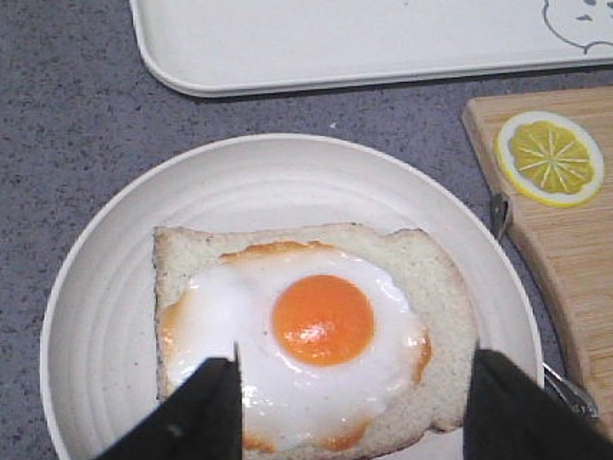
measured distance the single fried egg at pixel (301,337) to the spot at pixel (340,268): 4 cm.
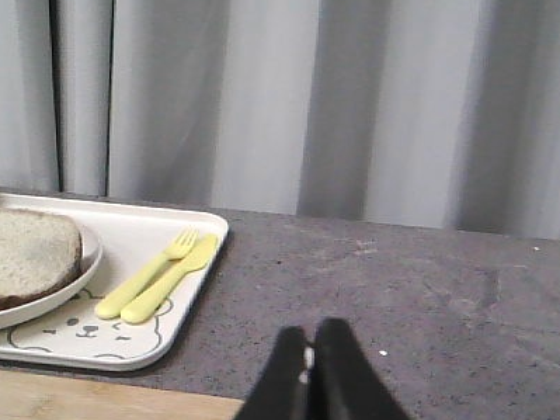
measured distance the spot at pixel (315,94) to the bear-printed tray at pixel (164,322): 31 cm.
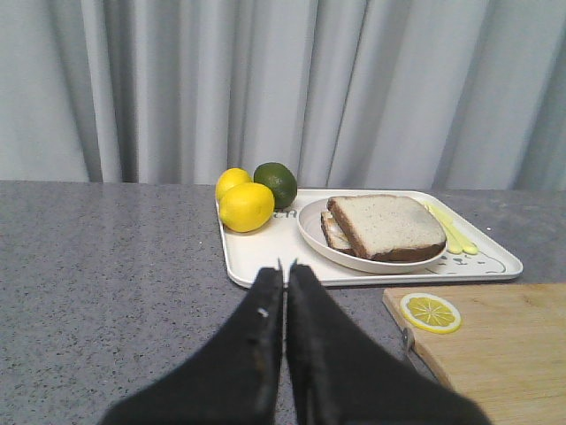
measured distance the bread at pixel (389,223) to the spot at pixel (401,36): 39 cm.
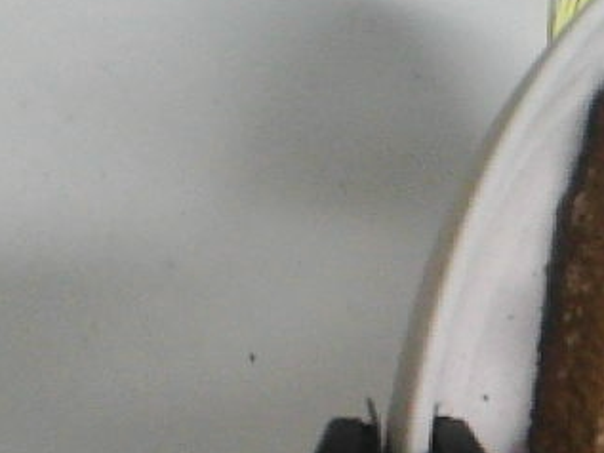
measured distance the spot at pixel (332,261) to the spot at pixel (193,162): 5 cm.
